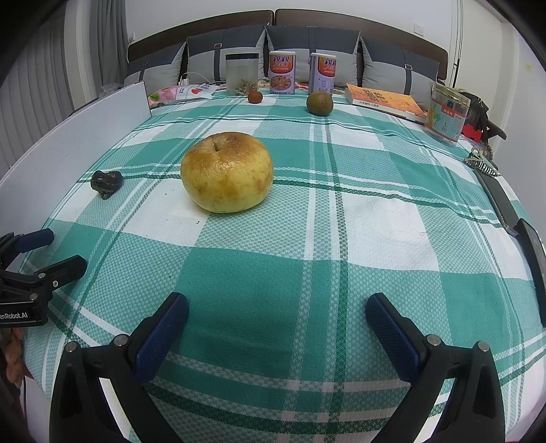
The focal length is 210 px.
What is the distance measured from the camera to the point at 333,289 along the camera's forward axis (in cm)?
11.5

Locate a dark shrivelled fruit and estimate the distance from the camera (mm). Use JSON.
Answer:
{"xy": [106, 182], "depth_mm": 166}

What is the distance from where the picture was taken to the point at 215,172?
0.121 metres

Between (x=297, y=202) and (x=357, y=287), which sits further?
(x=297, y=202)

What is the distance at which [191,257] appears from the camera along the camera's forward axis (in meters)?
0.129

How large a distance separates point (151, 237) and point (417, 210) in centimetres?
22.8

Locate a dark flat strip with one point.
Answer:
(502, 201)

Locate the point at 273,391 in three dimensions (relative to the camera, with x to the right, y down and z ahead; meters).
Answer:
(-0.001, 0.074, 0.079)

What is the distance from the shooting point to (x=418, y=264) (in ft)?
0.407

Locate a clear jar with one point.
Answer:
(241, 74)

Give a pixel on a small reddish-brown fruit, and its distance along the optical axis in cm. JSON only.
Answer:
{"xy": [255, 97], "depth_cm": 36.6}

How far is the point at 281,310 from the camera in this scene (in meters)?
0.107

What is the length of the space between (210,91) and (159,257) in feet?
1.790

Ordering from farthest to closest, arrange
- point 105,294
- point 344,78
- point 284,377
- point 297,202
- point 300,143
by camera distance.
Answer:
1. point 344,78
2. point 300,143
3. point 297,202
4. point 105,294
5. point 284,377

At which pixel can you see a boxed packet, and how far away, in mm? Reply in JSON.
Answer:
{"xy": [323, 74], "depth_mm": 387}

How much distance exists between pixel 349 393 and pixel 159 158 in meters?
0.291

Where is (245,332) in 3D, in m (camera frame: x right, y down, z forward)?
(-0.016, 0.051, 0.099)

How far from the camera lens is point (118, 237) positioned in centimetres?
13.9

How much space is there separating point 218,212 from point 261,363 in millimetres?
104

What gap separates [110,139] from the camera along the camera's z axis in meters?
0.271

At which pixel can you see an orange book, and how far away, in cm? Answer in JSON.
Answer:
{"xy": [386, 101], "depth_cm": 38.8}

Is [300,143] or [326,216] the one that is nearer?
[326,216]

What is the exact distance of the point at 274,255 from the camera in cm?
13.1
